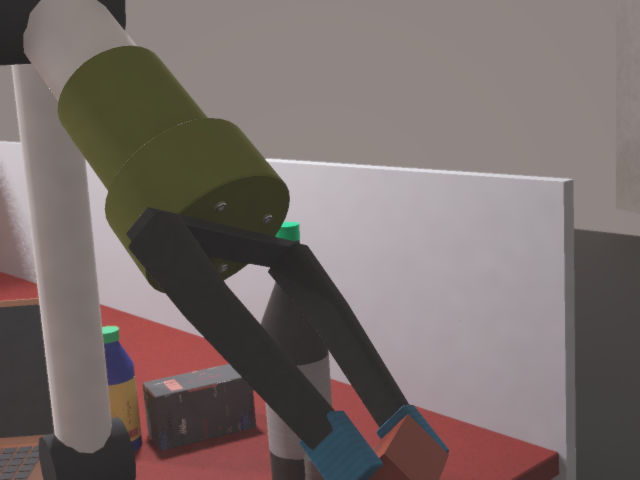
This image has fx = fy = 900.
Q1. Estimate how far from the lens the box near (198,406) is. In mm, please.
A1. It's 1166 mm away.

Q2. Is the spot at pixel (186,361) farther from the camera than the spot at pixel (23,328), or is it the other way around?
A2. That's the spot at pixel (186,361).

Q3. Is the spot at pixel (105,416) nearer the camera than the spot at pixel (463,389), or is it the reverse?
A3. The spot at pixel (105,416) is closer.

Q4. Please determine how far apart the spot at pixel (33,389) and the spot at pixel (186,361) are. In mm, please.
A4. ~339 mm

Q5. which one is more distant the spot at pixel (191,338) or the spot at pixel (174,431)
A5. The spot at pixel (191,338) is further.

Q6. Please estimate how far the box near (198,406) lies from the spot at pixel (105,416). In mm, please.
A6. roughly 435 mm

